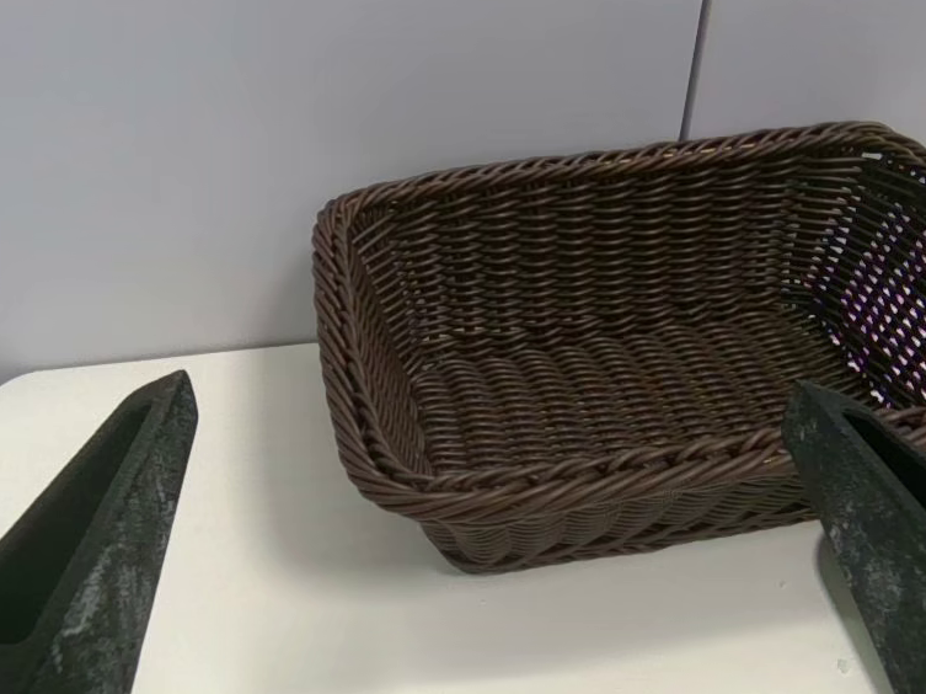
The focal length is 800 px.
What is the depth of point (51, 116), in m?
0.363
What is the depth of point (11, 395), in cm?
46.1
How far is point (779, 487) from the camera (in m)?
0.313
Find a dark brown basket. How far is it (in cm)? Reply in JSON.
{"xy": [625, 471], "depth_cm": 25.8}
